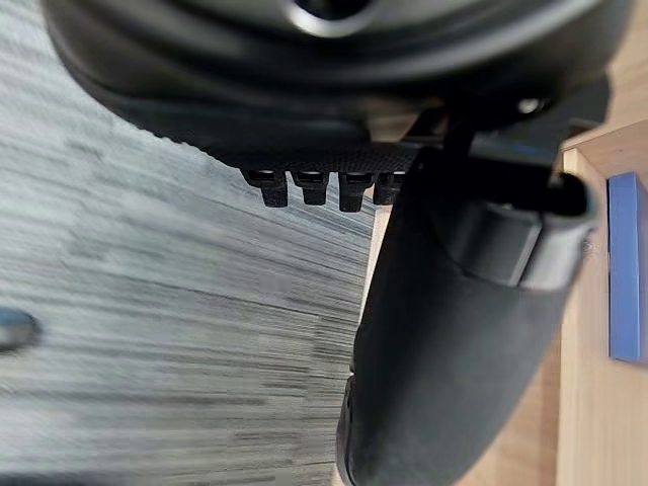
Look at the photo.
Question: i need the depth for the spot at 230,372
Answer: 59.6 centimetres or so.

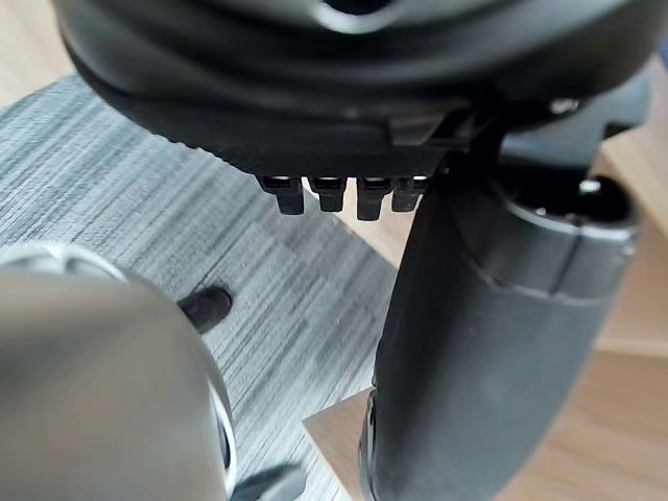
Question: i need the depth for the spot at 413,183
Answer: 11.2 centimetres or so.

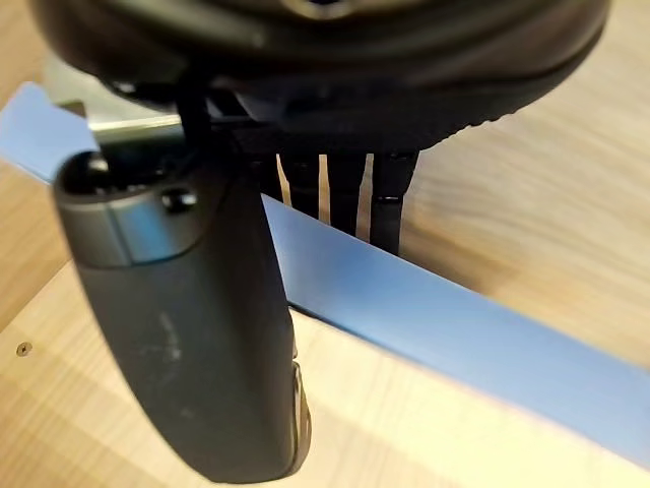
Question: i need the depth for the spot at 401,184
Answer: 13.7 centimetres or so.

